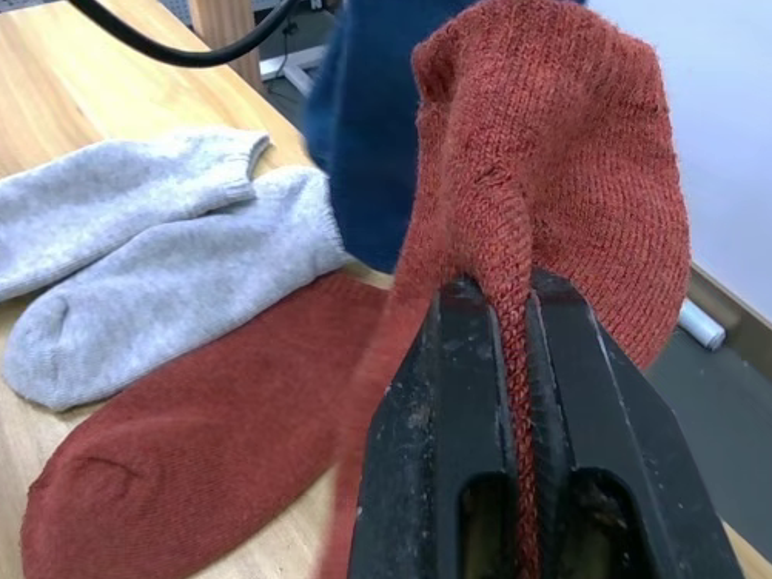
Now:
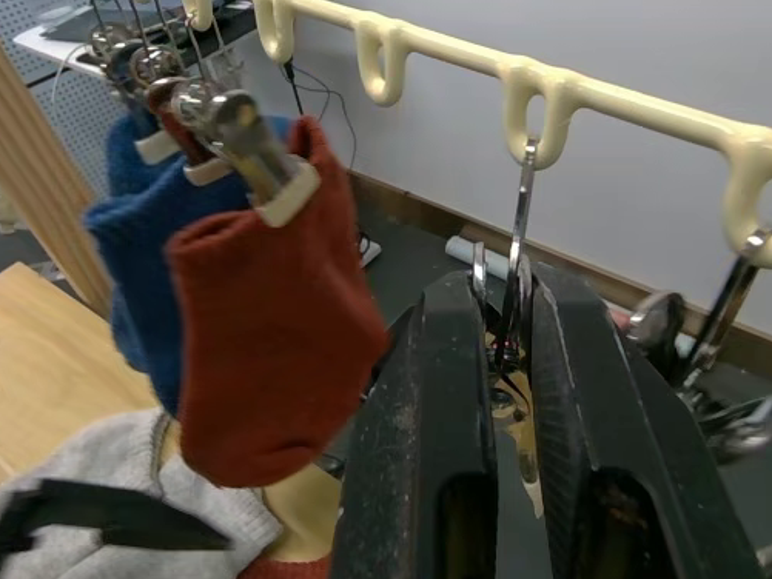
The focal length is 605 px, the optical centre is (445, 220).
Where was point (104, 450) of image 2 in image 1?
[204, 148]
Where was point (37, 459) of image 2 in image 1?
[136, 136]
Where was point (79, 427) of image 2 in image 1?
[177, 128]
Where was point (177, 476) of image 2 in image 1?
[272, 187]
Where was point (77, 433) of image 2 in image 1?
[179, 128]
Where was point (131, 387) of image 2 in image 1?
[233, 111]
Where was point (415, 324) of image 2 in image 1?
on the gripper
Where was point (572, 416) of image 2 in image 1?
on the gripper
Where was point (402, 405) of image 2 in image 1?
on the gripper
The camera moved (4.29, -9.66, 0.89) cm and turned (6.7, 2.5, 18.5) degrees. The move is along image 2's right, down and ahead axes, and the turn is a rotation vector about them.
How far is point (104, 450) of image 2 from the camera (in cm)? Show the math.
In image 1: (204, 148)
Lens distortion: small
Corrected for the turn = (204, 148) rotated by (-6.7, -2.5, -18.5) degrees = (174, 303)
Disparity in y = 303 - 450 = -147 px
Pixels from centre = 303 - 220 = 83 px
Depth = (focal length · move down - pixels from centre · move ahead) / disparity = (605 · (-9.66) - 83 · 0.89) / (-147) = (-5844.3 - 73.87) / (-147) = -5918.17 / (-147) = 40.3 cm
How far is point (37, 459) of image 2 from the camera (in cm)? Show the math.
In image 1: (136, 136)
Lens distortion: small
Corrected for the turn = (136, 136) rotated by (-6.7, -2.5, -18.5) degrees = (103, 314)
Disparity in y = 314 - 459 = -145 px
Pixels from centre = 314 - 220 = 94 px
Depth = (focal length · move down - pixels from centre · move ahead) / disparity = (605 · (-9.66) - 94 · 0.89) / (-145) = (-5844.3 - 83.66) / (-145) = -5927.96 / (-145) = 40.9 cm
